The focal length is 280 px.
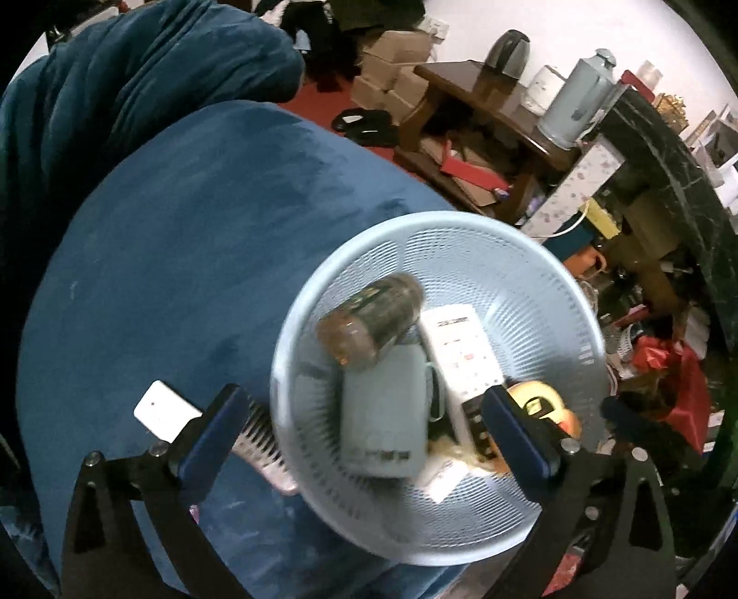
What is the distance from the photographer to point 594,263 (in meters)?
0.797

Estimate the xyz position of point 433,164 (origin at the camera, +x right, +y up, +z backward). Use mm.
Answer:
(243, 527, -932)

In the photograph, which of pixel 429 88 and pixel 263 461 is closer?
pixel 263 461

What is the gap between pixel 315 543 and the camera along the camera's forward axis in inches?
6.79

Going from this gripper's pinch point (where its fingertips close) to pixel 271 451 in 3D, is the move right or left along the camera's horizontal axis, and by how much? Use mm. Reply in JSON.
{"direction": "left", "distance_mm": 76}

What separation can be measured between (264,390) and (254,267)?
4.51 inches

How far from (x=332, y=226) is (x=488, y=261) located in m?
0.151

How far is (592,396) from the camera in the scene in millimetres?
172

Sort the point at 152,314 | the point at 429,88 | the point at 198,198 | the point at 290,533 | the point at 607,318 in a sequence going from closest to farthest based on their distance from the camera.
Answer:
1. the point at 290,533
2. the point at 152,314
3. the point at 198,198
4. the point at 429,88
5. the point at 607,318

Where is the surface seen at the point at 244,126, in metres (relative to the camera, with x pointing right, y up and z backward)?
(-0.180, 0.265, -0.327)

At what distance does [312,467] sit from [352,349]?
76 millimetres

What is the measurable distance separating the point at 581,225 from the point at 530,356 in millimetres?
668

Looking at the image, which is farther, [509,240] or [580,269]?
[580,269]

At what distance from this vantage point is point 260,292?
0.802 ft

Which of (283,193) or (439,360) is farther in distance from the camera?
(283,193)

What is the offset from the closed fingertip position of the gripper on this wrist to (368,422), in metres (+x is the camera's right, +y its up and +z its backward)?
(0.001, -0.042, -0.048)

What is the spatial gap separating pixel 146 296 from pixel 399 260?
0.258 metres

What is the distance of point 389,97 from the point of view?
3.365 ft

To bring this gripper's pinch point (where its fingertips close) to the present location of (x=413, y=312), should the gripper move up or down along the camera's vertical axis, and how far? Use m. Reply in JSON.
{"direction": "up", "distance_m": 0.031}

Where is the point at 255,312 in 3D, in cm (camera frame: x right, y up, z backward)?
(-9.9, -0.4, -23.8)

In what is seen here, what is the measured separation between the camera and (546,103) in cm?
56.6

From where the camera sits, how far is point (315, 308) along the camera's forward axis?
0.578 ft

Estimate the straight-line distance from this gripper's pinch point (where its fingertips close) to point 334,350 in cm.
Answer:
5.2

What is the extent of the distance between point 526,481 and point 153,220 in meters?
0.400

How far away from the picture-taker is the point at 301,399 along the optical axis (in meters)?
0.167

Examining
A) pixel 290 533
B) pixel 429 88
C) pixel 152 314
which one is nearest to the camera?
pixel 290 533

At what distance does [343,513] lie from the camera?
5.28 inches
